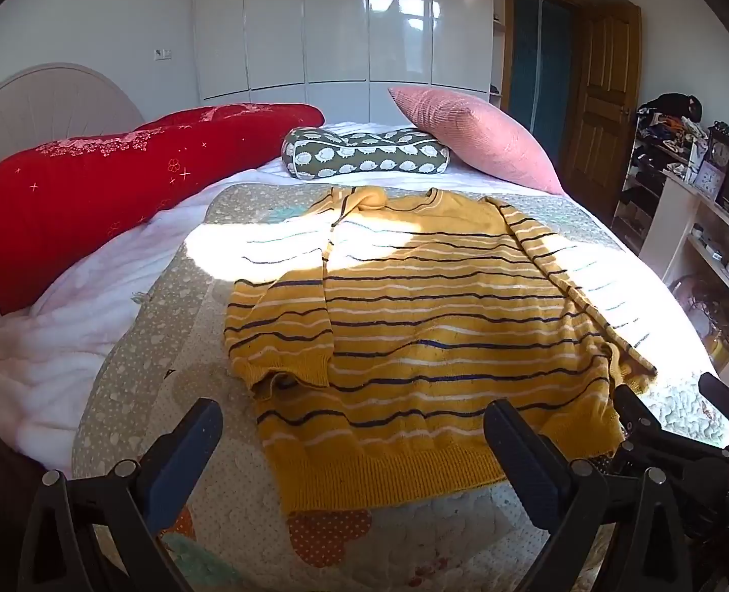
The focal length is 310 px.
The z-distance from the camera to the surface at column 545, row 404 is 22.9 centimetres.
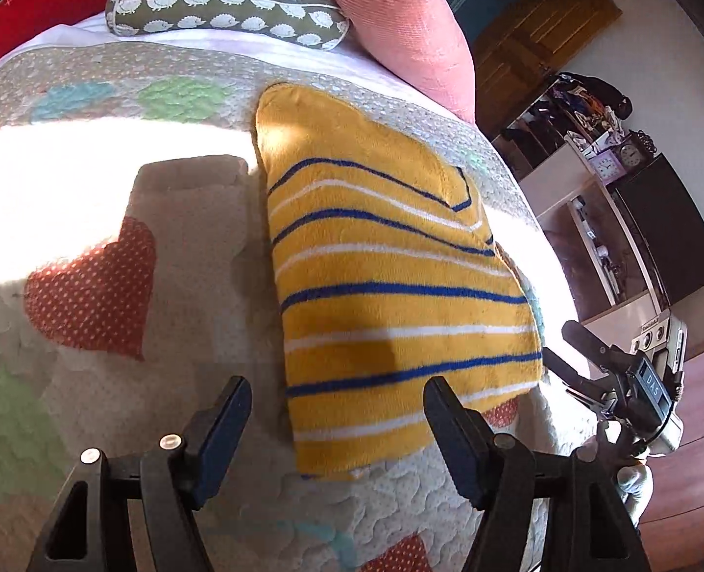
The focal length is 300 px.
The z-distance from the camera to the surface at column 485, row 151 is 50.6 centimetres.
